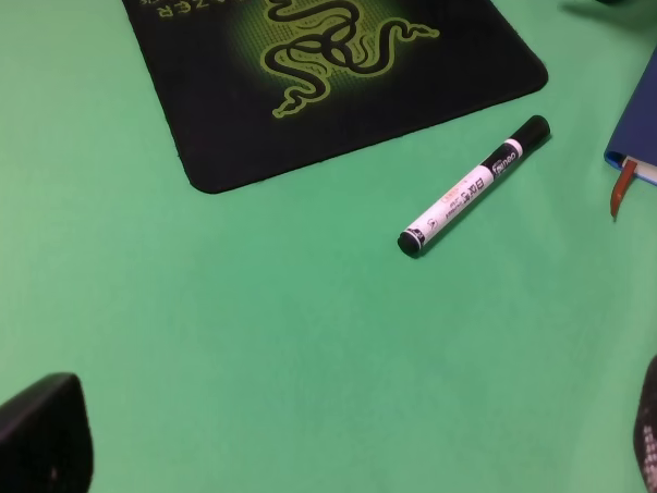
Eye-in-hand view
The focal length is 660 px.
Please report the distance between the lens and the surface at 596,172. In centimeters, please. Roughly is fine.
45cm

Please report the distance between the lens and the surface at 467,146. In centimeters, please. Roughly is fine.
47cm

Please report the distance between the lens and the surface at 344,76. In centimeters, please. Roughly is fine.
50cm

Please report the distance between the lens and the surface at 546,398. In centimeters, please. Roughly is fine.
37cm

